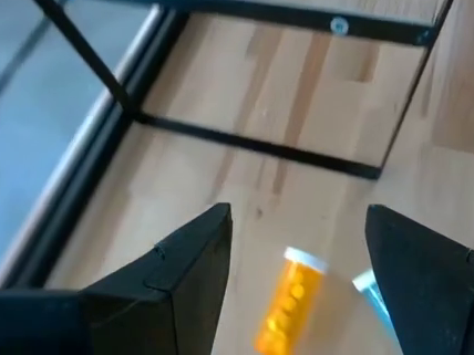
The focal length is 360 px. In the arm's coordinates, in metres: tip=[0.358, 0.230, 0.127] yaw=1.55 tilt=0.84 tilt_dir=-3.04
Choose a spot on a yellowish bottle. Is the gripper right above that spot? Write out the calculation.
Yellowish bottle: at (305, 268)
Spot straight below the gripper: (318, 283)
Offset right in the image ≈ -0.007 m
Offset up in the image ≈ 0.008 m
Image right, in the arm's axes = (cos(yaw), sin(yaw)) = (cos(1.55), sin(1.55)) = (0.021, 1.000)
Image up, in the arm's axes = (-sin(yaw), cos(yaw)) = (-1.000, 0.021)
Move = offset right × image right + offset up × image up = -0.007 × (0.021, 1.000) + 0.008 × (-1.000, 0.021) = (-0.008, -0.007) m
Target = tip + move = (0.358, 0.230) + (-0.008, -0.007) = (0.350, 0.223) m
Distance to move = √((-0.008)² + (-0.007)²) = 0.011 m
Lined up (within 0.02 m)? 0.011 < 0.02, so yes
